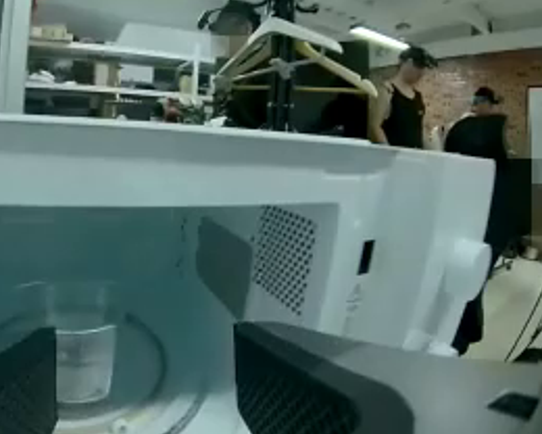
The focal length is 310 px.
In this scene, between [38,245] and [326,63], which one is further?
[326,63]

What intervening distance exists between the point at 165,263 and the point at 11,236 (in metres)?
0.198

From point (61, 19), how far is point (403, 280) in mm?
3743

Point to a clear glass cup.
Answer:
(86, 359)

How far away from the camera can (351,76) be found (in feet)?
2.184

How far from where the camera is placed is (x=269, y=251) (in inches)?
9.54

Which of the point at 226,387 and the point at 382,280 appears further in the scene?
the point at 226,387

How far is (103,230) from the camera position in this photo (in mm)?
343

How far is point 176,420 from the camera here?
214mm

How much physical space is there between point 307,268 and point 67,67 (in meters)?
3.454

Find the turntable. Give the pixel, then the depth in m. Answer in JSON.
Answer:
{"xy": [163, 416], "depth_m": 0.213}

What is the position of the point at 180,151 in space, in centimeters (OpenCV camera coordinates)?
(-3.8, -2.8, 12.9)

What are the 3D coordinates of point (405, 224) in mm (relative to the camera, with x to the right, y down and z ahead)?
(81, 5, 200)

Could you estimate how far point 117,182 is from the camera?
116 mm

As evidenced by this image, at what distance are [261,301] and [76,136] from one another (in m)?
0.190

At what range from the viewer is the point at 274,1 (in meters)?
0.645

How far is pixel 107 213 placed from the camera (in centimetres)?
34.1

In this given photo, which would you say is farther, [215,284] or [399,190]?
[215,284]

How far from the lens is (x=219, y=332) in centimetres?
30.8
